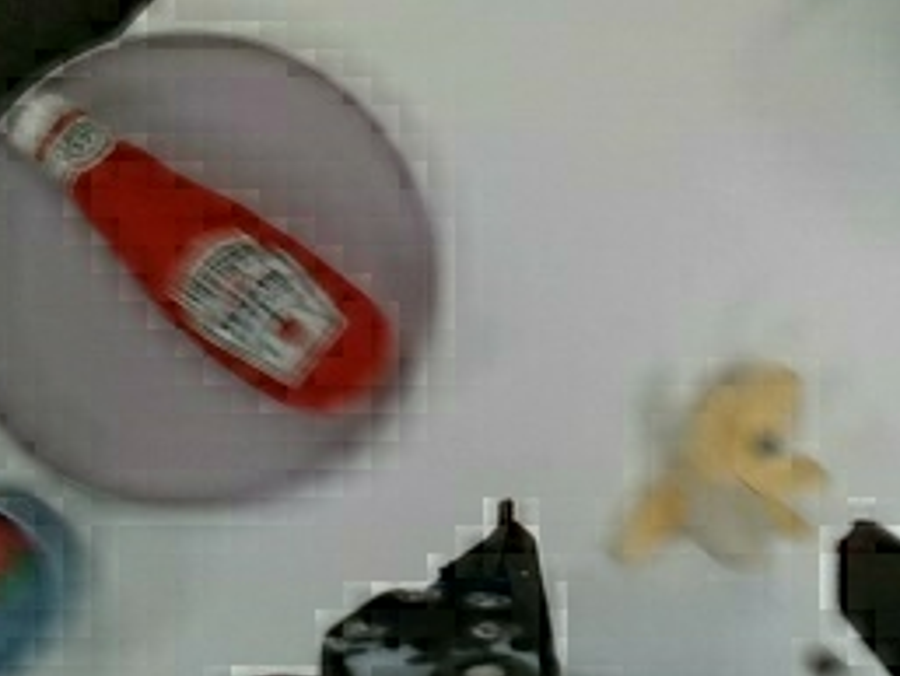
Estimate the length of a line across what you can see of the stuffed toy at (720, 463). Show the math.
Physical size ~ 9.6 cm
Edge pixels: (718, 557), (723, 375)
Apparent size = sqrt((723 - 718)**2 + (557 - 375)**2) = 182 px
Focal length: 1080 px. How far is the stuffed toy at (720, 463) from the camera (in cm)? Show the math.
Distance from the camera = focal length * physical size / apparent size = 1080 * 9.6 / 182 = 57.0 cm
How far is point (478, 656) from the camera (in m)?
0.114
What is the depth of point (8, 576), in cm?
54.2
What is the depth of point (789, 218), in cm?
56.7
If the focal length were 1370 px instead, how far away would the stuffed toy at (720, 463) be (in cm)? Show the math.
Distance from the camera = focal length * physical size / apparent size = 1370 * 9.6 / 182 = 72.3 cm
